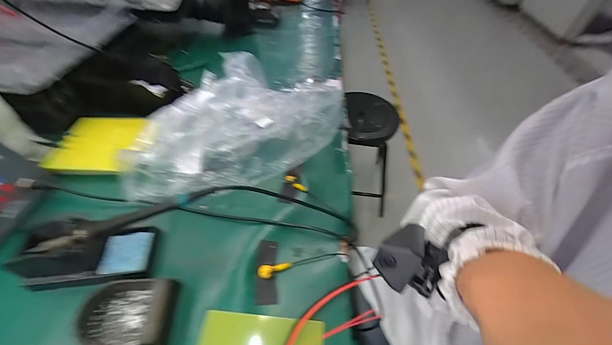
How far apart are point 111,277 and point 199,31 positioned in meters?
0.835

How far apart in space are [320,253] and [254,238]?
9.9cm

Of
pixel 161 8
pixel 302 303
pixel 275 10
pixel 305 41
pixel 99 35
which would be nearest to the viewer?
pixel 302 303

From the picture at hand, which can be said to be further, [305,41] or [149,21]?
[305,41]

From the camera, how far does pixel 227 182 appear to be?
44.8cm

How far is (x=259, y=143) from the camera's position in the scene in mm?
480

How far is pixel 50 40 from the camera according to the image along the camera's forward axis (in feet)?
1.954

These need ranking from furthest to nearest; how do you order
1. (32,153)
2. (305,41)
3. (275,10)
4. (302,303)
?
(275,10)
(305,41)
(32,153)
(302,303)

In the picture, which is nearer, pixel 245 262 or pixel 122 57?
pixel 245 262

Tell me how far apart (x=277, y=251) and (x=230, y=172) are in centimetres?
15.3

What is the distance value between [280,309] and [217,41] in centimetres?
93.2

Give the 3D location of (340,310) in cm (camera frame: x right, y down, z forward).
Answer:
(4.4, 17.4, 34.3)

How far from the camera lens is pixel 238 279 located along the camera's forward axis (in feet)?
1.181

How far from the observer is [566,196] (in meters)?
0.220

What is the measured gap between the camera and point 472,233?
0.609ft

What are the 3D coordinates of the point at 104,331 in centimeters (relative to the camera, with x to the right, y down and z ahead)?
(-23.6, 18.6, 31.8)

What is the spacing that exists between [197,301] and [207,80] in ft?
1.269

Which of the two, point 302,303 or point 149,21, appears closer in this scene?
point 302,303

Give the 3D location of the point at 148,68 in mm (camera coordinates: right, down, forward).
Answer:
(-361, -238, 624)

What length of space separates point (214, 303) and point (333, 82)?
564 millimetres

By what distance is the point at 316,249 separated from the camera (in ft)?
1.289

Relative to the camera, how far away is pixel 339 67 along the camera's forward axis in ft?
2.532

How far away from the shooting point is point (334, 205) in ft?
1.433
